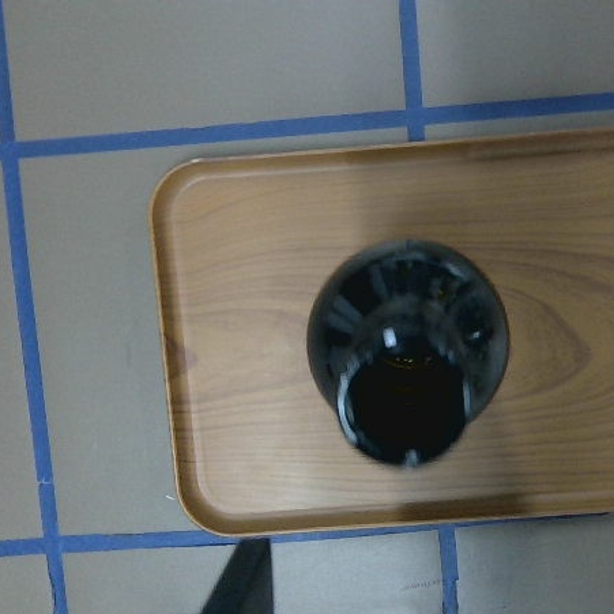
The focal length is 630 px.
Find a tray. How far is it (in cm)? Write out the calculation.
Location: (572, 218)
Edges: (414, 145), (443, 521)
Apparent size = sqrt((443 - 414)^2 + (521 - 145)^2) = 377 px
Real size ≈ 22.6 cm
Distance from the camera = focal length * real size / apparent size = 630 * 22.6 / 377 = 37.8 cm
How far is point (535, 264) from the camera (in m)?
0.373
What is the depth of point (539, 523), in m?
0.385
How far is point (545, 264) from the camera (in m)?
0.372
